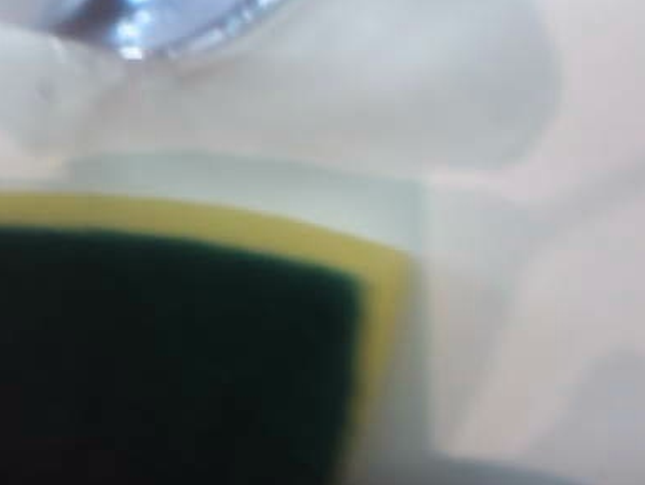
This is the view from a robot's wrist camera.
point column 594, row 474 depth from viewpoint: 76 mm
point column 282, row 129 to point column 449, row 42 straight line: 22 mm
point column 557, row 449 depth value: 78 mm
